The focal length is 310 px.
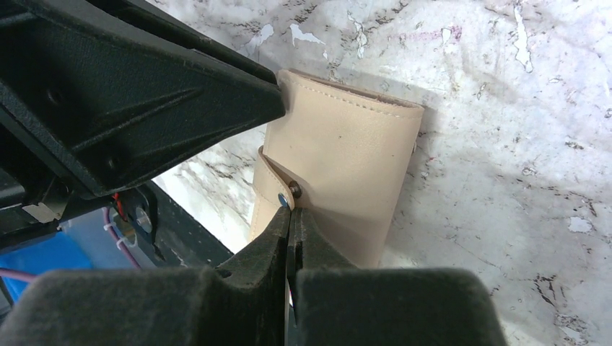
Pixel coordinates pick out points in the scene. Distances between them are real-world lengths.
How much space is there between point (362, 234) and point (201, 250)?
0.199 metres

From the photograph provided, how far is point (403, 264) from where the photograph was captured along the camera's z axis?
0.498 feet

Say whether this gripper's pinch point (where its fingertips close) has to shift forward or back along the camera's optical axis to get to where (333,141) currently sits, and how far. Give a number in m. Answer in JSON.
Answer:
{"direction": "back", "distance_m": 0.020}

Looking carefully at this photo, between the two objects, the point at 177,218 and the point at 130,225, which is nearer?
the point at 177,218

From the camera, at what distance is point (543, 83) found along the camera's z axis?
9.6 cm

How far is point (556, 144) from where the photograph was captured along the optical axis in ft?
0.325

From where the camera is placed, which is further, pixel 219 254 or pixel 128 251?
pixel 128 251

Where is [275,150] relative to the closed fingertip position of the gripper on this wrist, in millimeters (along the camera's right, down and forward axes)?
(-9, -30, 3)

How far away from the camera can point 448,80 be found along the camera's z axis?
0.368ft

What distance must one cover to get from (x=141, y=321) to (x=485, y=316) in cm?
3.4

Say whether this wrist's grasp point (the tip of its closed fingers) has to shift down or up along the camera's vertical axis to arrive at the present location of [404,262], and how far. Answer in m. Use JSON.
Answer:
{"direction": "down", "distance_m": 0.024}

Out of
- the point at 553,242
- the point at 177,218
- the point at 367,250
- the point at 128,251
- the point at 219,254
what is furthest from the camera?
the point at 128,251

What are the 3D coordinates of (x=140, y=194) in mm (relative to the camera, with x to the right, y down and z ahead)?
(-170, 20, 315)

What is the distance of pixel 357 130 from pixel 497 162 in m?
0.051

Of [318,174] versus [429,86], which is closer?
[429,86]

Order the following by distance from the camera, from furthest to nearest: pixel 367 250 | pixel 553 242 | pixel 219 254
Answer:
1. pixel 219 254
2. pixel 367 250
3. pixel 553 242

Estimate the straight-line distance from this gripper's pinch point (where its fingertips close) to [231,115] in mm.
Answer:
54

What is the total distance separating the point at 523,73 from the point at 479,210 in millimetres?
52

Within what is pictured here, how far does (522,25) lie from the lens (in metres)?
0.094

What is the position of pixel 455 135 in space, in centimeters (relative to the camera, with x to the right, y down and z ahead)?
(5.5, -1.5, 11.7)

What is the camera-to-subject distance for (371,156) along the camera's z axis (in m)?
0.121

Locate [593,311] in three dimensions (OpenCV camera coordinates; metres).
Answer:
(0.100, 0.047, 0.108)

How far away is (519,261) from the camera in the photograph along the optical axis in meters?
0.118

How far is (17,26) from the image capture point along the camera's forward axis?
8.6cm

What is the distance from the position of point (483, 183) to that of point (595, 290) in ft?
0.163

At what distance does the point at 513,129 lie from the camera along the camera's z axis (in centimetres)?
10.5
